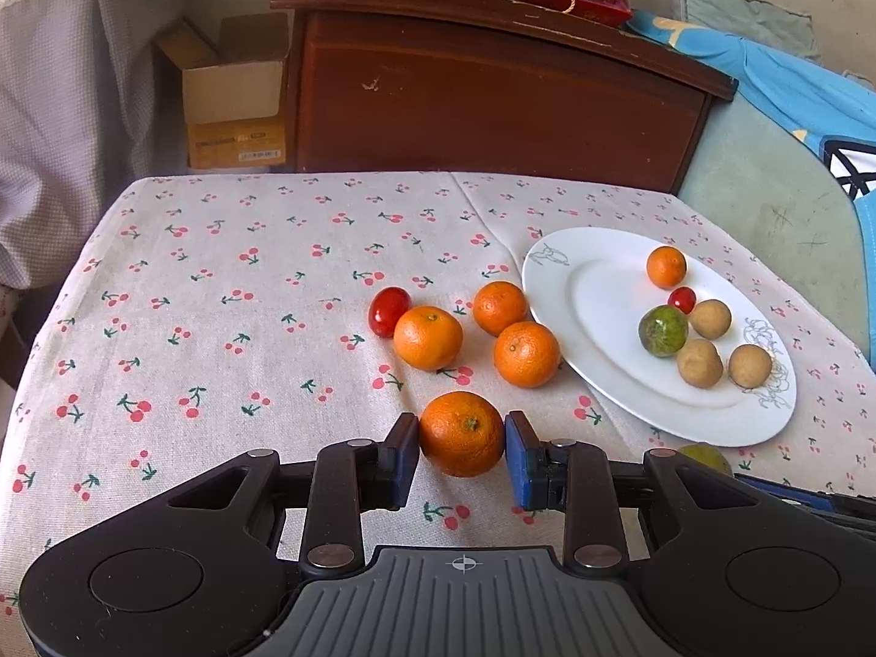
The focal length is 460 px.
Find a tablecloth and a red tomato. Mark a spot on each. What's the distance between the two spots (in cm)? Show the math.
Tablecloth: at (220, 288), depth ≈ 23.0 cm
Red tomato: at (388, 310), depth ≈ 22.4 cm
Gap in the image plane ≈ 10.1 cm
Depth gap = 23.0 − 22.4 = 0.6 cm
Total distance = √(gap in the image plane² + depth gap²) = √(10.1² + 0.6²) = 10.1 cm
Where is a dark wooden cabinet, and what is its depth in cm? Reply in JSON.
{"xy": [496, 98], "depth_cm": 38.8}
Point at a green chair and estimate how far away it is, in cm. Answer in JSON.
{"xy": [770, 196], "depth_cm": 38.8}
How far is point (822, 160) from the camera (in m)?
0.314
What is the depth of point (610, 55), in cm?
36.6
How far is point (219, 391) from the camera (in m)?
0.180
